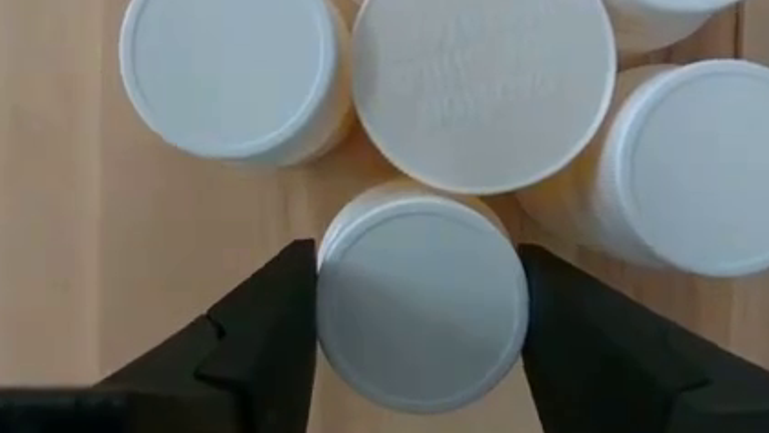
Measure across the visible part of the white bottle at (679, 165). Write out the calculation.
True size ≈ 3.3 cm
Endpoints: (664, 267), (695, 63)
Size in pixels = √((695 - 664)² + (267 - 63)²) = 206 px
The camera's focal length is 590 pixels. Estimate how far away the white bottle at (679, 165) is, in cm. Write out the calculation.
Distance = focal length · true size / size in pixels = 590 · 3.3 / 206 = 9.5 cm
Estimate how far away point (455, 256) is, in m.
0.096
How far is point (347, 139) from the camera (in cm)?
16.5
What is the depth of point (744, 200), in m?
0.094
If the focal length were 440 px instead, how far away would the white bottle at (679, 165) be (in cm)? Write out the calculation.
Distance = focal length · true size / size in pixels = 440 · 3.3 / 206 = 7.0 cm
